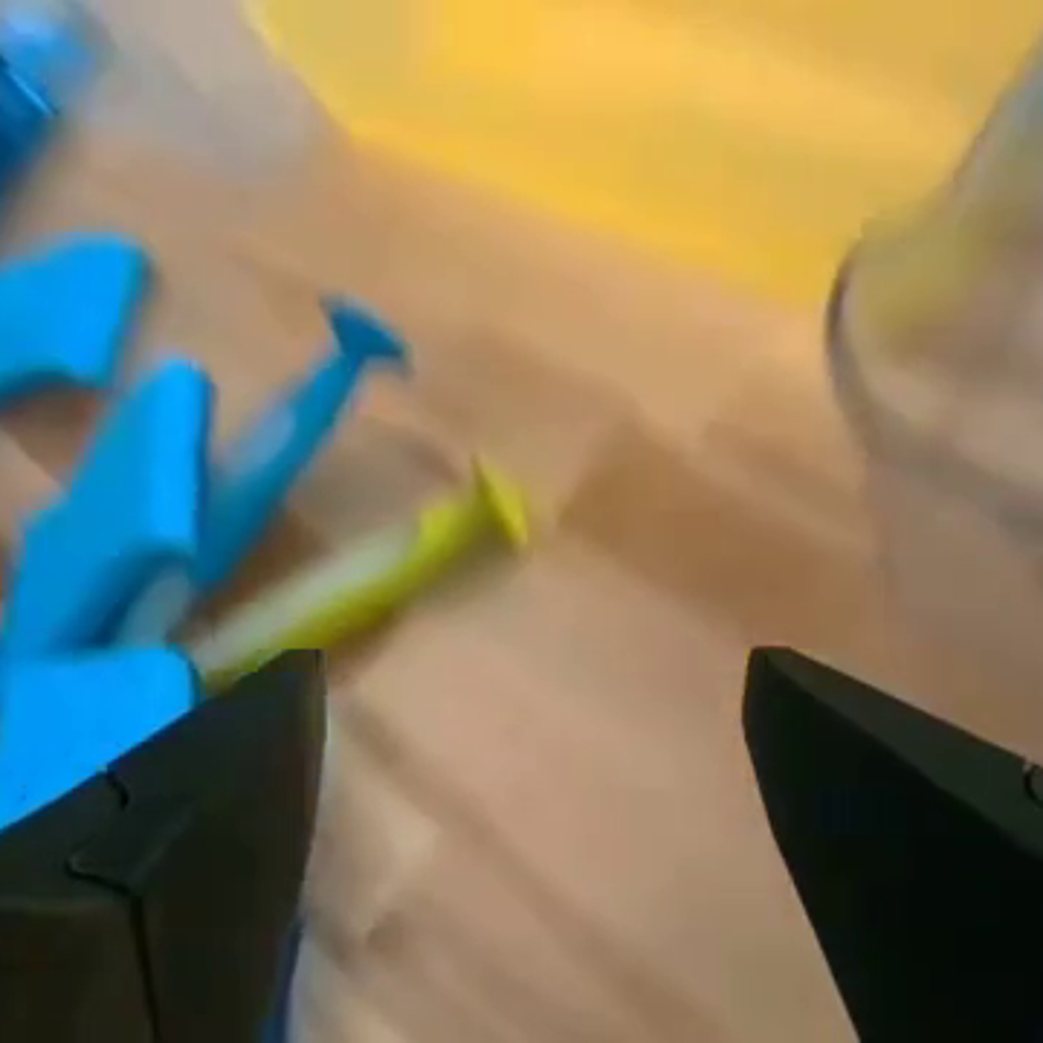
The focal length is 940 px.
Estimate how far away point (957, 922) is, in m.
0.069
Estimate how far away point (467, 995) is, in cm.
23.4
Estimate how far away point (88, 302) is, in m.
0.365
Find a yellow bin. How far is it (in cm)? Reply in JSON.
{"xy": [711, 126], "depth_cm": 31.4}
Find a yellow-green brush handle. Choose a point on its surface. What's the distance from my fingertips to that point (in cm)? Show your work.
Where the fingertips would meet: at (553, 679), depth ≈ 10.9 cm
Yellow-green brush handle: at (349, 592), depth ≈ 27.6 cm
Ahead = object depth − fingertip depth = 27.6 − 10.9 = 16.7 cm
Right of the fingertips ≈ -4.3 cm
Down from the fingertips ≈ 0.3 cm
Distance = √(ahead² + right² + down²) = √(16.7² + (-4.3)² + 0.3²) = 17.2 cm
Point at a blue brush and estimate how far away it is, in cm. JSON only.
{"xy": [10, 331], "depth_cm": 37.0}
